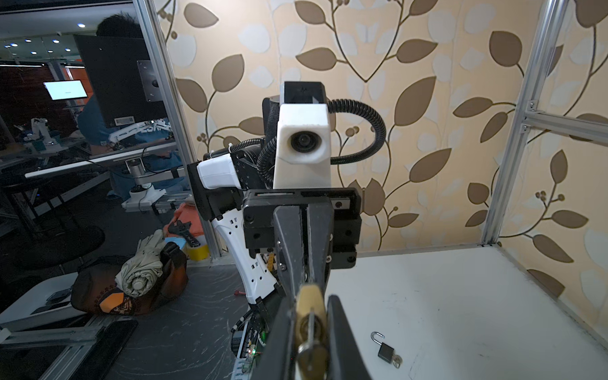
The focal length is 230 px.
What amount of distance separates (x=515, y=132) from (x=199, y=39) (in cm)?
95.9

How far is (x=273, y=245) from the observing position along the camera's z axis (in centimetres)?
20.7

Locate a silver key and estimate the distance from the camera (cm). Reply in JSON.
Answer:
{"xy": [309, 357], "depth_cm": 7.4}

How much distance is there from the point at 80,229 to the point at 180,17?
128.2 cm

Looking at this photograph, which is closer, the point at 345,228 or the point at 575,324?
the point at 345,228

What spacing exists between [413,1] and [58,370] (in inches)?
47.75

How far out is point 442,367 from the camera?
0.495 meters

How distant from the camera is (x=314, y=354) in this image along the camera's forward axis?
2.94 inches

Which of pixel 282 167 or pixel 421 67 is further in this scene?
pixel 421 67

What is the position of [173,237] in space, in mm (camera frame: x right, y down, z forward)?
(-503, 171, 901)

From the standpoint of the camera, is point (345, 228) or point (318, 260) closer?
point (318, 260)

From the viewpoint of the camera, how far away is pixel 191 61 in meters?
0.619

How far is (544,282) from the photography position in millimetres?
649

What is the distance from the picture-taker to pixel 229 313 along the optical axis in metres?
0.658

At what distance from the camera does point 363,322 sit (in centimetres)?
60.1

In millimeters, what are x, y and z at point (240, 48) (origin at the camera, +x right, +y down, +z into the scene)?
(-169, -359, 602)

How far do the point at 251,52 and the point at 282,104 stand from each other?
22.47 inches

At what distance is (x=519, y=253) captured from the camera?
2.378 feet
